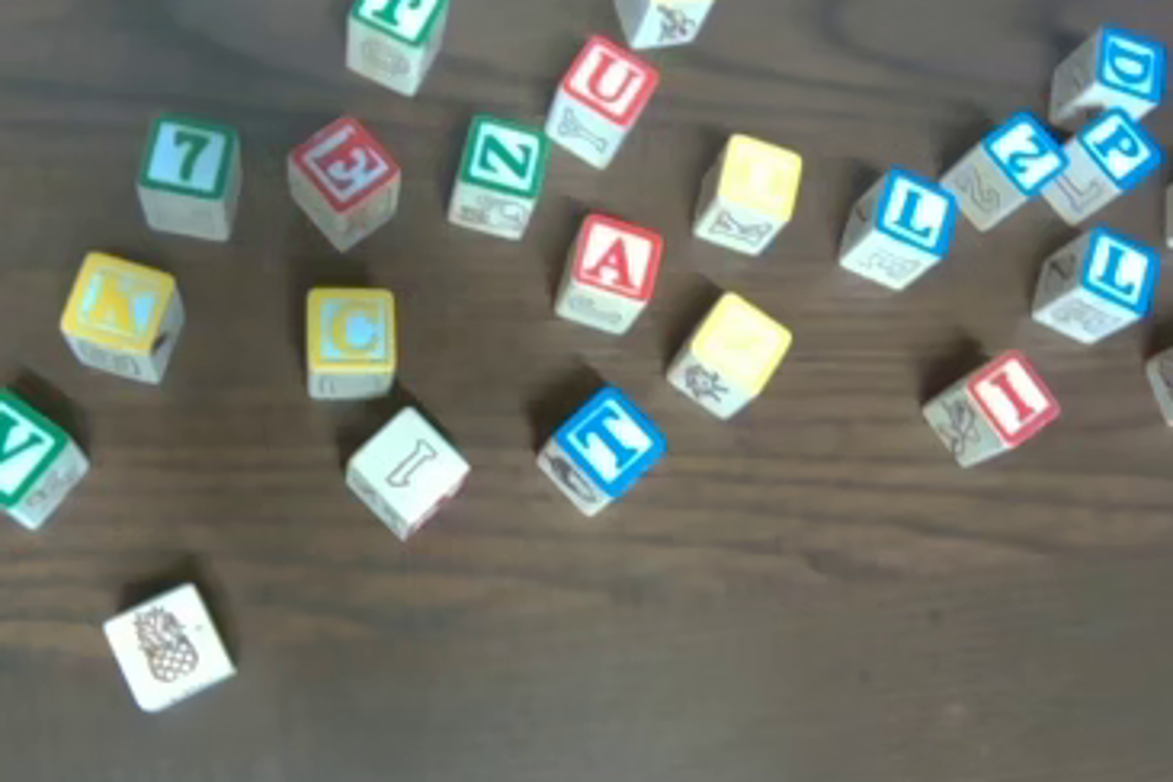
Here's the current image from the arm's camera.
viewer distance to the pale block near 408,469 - 0.35 meters
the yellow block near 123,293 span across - 0.03 meters
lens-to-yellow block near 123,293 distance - 0.35 meters
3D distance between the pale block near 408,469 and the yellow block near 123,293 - 0.11 meters
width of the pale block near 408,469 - 0.03 meters
